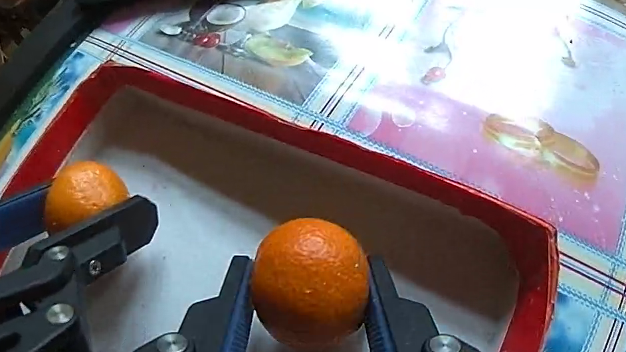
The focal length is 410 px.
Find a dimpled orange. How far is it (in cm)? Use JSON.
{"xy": [310, 269], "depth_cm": 9.8}
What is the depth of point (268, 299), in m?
0.100
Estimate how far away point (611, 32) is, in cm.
16.8
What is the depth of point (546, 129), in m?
0.151
